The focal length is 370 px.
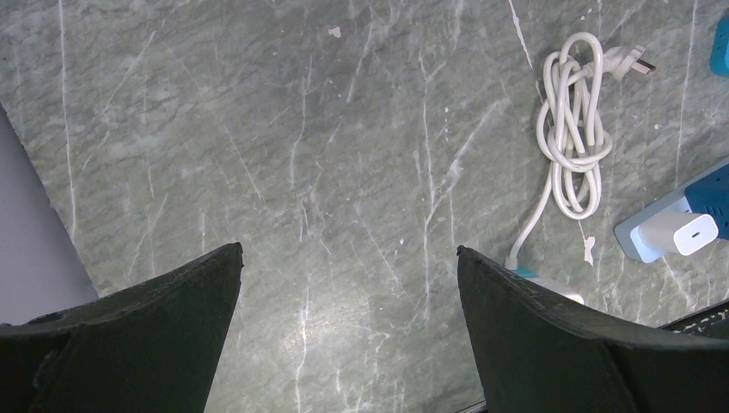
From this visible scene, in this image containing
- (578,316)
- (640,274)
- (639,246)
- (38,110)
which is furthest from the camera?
(640,274)

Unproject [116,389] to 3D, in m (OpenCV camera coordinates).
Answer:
(-0.050, 0.037, 0.074)

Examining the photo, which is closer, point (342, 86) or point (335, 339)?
point (342, 86)

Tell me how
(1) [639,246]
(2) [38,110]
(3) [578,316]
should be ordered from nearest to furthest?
1. (3) [578,316]
2. (2) [38,110]
3. (1) [639,246]

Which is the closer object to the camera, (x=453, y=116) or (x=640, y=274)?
(x=453, y=116)

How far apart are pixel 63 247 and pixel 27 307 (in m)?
0.065

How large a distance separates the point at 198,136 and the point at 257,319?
0.199 metres

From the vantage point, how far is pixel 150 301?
0.288 feet

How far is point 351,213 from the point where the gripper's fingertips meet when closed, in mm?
240

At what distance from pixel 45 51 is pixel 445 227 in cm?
43.0

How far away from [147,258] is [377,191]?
0.247 metres

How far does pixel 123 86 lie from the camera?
0.359 metres

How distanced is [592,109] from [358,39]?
23.8cm

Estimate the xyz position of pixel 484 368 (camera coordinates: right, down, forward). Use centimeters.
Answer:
(3.8, 5.0, 11.5)

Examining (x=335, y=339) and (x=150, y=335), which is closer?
(x=150, y=335)

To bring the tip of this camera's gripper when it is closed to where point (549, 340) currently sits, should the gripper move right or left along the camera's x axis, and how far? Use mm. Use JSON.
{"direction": "right", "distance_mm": 44}

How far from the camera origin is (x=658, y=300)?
42.8 cm

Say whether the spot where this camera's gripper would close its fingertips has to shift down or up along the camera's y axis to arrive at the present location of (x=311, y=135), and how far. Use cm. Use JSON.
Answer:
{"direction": "up", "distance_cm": 9.2}

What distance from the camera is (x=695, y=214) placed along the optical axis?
352mm

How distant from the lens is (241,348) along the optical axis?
1.297ft

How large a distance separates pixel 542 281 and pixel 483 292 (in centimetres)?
28.5

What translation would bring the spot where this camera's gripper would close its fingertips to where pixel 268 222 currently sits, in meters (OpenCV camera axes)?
(-0.092, -0.003, 0.234)

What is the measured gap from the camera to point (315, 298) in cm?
39.6

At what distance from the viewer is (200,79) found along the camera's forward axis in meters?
0.364

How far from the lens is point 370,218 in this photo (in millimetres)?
391

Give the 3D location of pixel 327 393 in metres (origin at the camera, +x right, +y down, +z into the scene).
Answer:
(-0.040, 0.204, 0.409)

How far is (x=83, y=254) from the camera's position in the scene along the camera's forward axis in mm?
373
